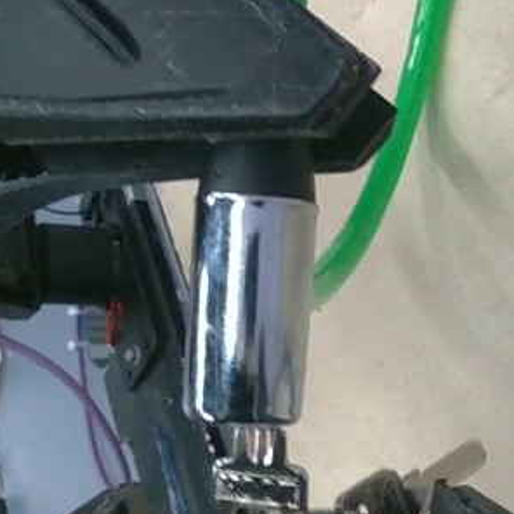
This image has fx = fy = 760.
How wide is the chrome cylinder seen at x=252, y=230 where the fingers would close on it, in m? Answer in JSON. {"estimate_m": 0.020}
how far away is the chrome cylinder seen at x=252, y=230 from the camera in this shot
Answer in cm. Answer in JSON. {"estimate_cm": 12.4}
